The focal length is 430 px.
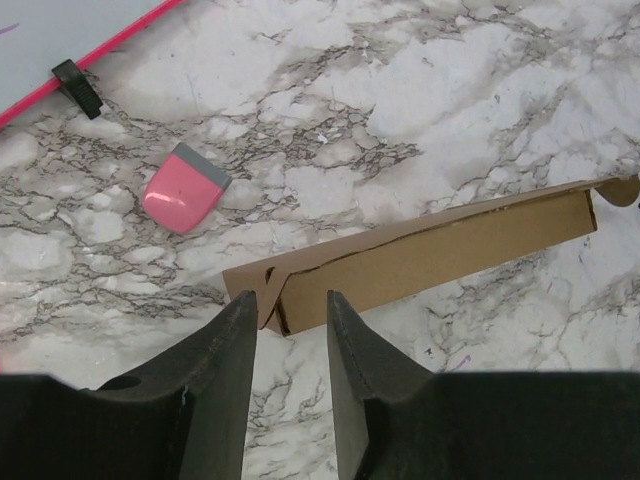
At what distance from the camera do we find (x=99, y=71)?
29.1 centimetres

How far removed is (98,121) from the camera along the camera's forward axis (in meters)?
0.29

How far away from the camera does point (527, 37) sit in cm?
42.9

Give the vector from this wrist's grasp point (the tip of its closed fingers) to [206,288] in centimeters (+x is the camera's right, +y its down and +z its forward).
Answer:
(-7.0, 1.4, 15.4)

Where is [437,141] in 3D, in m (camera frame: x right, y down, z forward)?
(0.103, -0.086, 0.381)

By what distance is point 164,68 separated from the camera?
1.005ft

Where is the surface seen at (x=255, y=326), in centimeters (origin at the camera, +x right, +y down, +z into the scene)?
(-2.0, 2.7, 13.4)

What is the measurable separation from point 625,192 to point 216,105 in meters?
0.28

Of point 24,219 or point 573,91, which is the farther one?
point 573,91

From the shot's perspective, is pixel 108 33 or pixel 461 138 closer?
pixel 108 33

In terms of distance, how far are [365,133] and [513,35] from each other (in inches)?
7.82

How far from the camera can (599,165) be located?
0.45m

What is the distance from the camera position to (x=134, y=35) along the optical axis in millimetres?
301

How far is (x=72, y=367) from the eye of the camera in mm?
270

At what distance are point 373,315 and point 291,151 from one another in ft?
0.47

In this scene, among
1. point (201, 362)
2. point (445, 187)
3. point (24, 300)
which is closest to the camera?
point (201, 362)

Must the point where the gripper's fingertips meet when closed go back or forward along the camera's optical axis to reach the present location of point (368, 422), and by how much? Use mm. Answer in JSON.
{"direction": "back", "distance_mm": 101}

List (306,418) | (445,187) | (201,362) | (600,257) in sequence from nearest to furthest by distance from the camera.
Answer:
1. (201,362)
2. (306,418)
3. (445,187)
4. (600,257)

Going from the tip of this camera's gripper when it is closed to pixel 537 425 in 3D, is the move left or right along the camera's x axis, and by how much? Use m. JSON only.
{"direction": "right", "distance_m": 0.026}

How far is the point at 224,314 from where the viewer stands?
11.7 centimetres

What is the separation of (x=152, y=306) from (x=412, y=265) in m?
0.18

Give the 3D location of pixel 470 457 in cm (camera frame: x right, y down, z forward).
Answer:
(1.1, 1.5, 3.0)

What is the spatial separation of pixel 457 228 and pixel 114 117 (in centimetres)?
23.4

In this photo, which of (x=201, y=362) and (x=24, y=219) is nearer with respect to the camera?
(x=201, y=362)

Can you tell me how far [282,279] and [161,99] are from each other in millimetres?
189

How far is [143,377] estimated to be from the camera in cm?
7.6

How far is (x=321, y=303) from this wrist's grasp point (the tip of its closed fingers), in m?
0.05
